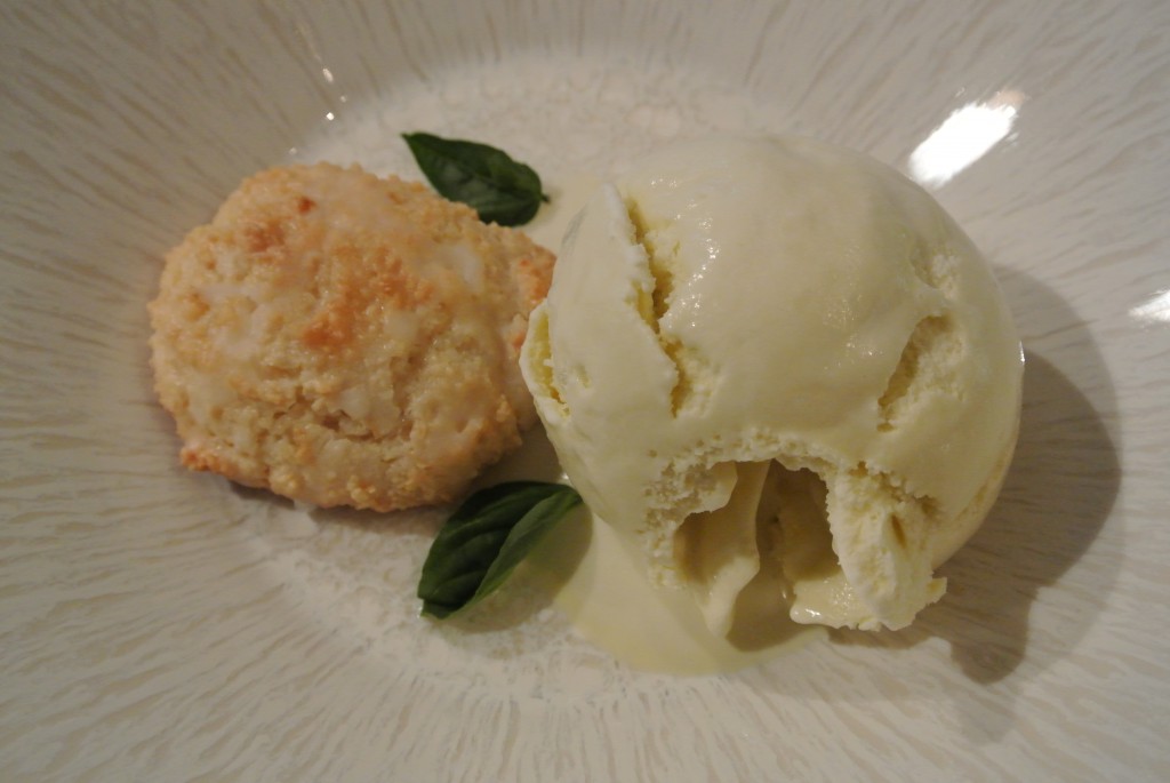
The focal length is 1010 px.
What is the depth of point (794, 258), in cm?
11.4
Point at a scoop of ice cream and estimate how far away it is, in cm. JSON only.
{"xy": [778, 376], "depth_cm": 11.3}
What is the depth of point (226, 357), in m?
0.141
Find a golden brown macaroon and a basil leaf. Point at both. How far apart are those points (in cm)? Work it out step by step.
Golden brown macaroon: pixel (346, 340), depth ≈ 13.9 cm
Basil leaf: pixel (489, 542), depth ≈ 14.4 cm
Offset in the image plane ≈ 3.4 cm
Depth offset = 14.4 − 13.9 = 0.5 cm
Distance = √(offset in the image plane² + depth offset²) = √(3.4² + 0.5²) = 3.4 cm
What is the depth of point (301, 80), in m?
0.189
